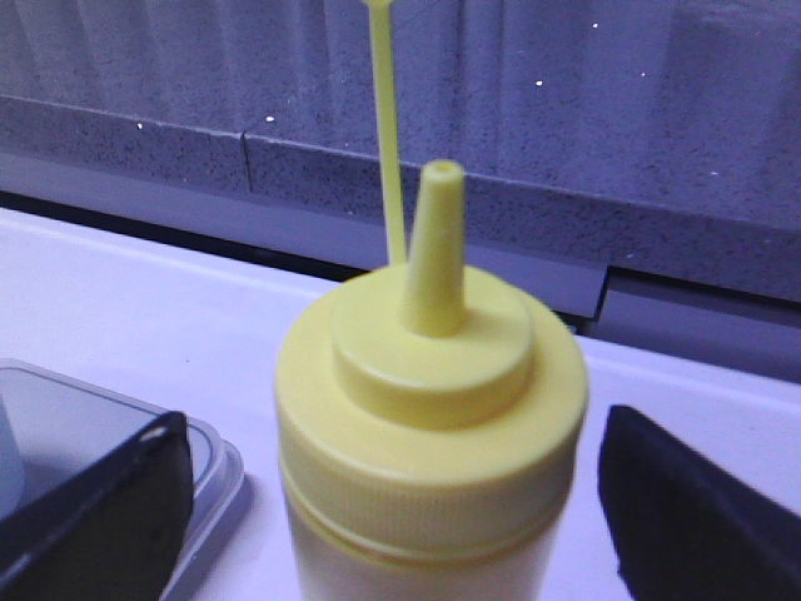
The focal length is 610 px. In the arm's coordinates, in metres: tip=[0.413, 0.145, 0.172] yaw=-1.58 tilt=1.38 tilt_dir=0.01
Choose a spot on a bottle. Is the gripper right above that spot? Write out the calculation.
Bottle: at (432, 385)
Going straight down, the gripper lands at: (408, 453)
Offset right in the picture ≈ 0.006 m
Offset up in the picture ≈ -0.008 m, after correcting for the viewing angle (in raw pixels, the point is above the landing spot)
Picture right, in the arm's axes = (cos(yaw), sin(yaw)) = (cos(-1.58), sin(-1.58)) = (-0.009, -1.000)
Picture up, in the arm's axes = (-sin(yaw), cos(yaw)) = (1.000, -0.009)
Move = offset right * picture right + offset up * picture up = 0.006 * (-0.009, -1.000) + (-0.008) * (1.000, -0.009) = (-0.008, -0.006) m
Target = tip + move = (0.413, 0.145) + (-0.008, -0.006) = (0.405, 0.139) m
Length of the move = sqrt((-0.008)^2 + (-0.006)^2) = 0.010 m
Lined up (within 0.02 m)? 0.010 < 0.02, so yes
